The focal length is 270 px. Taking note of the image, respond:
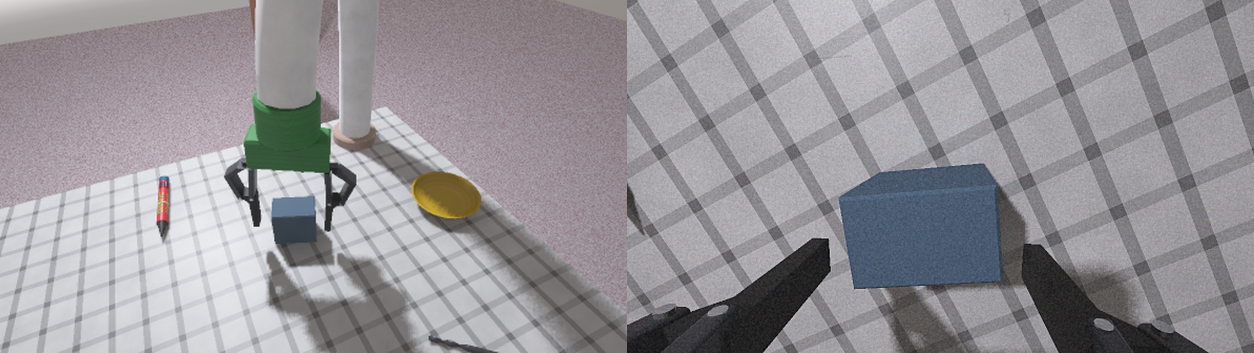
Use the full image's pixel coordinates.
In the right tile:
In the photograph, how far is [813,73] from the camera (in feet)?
0.512

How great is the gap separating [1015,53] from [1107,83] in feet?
0.174

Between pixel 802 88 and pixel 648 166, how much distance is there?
12.0 centimetres

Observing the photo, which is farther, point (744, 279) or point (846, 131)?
point (744, 279)

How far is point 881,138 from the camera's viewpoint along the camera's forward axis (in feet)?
0.528

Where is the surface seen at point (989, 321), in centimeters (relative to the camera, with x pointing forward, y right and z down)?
(18.0, 3.2, 9.7)

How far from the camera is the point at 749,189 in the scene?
17.3 cm

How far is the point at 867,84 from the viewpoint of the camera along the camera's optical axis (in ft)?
0.509

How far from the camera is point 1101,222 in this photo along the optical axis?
16.2 centimetres

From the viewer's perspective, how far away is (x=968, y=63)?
149 millimetres

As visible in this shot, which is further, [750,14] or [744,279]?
[744,279]

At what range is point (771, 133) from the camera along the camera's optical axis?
0.165 metres

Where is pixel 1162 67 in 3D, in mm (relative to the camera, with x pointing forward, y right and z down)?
(143, 118, -59)

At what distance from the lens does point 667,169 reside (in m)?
0.174

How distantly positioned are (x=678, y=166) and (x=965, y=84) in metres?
0.191

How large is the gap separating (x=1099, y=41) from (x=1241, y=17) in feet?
0.227

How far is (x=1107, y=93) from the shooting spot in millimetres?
148

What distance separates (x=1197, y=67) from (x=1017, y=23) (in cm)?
9.8

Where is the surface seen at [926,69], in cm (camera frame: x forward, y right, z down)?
(15.1, -0.8, -6.1)

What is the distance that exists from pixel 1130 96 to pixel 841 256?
0.197 metres
